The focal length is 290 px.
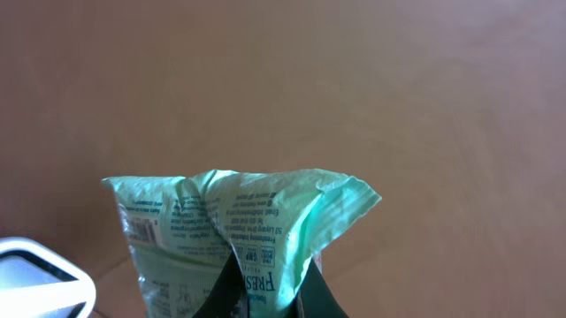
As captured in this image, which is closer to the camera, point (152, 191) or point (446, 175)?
point (152, 191)

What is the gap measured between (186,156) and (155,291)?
14.9 centimetres

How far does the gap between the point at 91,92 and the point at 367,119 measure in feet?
0.723

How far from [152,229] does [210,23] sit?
0.157 meters

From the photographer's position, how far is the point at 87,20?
0.208 meters

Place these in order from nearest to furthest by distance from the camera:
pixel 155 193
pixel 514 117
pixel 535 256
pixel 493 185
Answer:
pixel 155 193 → pixel 514 117 → pixel 493 185 → pixel 535 256

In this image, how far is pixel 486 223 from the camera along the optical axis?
268 millimetres

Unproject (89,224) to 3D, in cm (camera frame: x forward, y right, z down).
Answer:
(27.4, -18.4, 6.5)

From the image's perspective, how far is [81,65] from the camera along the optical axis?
219mm

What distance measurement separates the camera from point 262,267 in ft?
0.227

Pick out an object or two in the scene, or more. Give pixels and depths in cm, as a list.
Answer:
- white scanner (35, 278): 20.5 cm
- green packet (239, 230): 7.7 cm
- barcode (142, 231): 10.7 cm

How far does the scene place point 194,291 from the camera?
0.328 ft

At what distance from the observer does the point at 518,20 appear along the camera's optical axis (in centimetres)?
20.5

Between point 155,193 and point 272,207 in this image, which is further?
point 155,193

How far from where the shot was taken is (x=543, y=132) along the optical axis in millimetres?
236

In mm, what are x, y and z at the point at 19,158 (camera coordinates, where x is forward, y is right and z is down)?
(251, -231, 1)

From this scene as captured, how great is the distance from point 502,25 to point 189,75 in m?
0.232

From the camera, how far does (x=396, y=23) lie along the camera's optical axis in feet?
0.666
